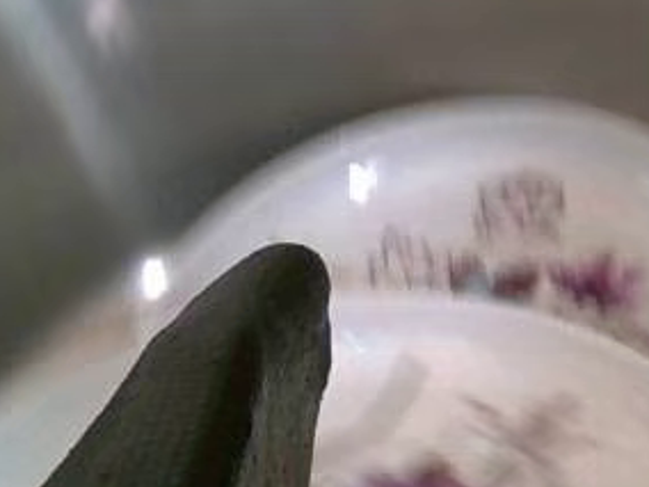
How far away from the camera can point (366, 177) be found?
0.332m

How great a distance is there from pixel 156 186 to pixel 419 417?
0.448ft

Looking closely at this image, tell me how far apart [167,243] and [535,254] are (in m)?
0.137

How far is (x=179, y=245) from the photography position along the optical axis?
34.9 centimetres

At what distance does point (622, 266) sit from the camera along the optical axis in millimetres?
271

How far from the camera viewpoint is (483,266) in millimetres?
303

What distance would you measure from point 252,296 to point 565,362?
192mm

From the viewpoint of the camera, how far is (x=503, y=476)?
0.233 m

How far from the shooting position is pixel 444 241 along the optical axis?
314 mm

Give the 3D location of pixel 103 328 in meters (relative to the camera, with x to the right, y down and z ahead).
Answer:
(-0.078, 0.030, 0.349)

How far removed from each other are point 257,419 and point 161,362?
0.011m

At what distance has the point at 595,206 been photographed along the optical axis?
0.286 m

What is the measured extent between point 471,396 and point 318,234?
90 millimetres

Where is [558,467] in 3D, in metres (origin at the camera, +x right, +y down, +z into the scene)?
(0.058, 0.056, 0.228)

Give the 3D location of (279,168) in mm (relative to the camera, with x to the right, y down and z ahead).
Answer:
(-16, -28, 344)

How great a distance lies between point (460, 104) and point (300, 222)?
0.070 m

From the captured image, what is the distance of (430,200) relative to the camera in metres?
0.321

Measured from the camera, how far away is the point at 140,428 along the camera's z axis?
7.0cm
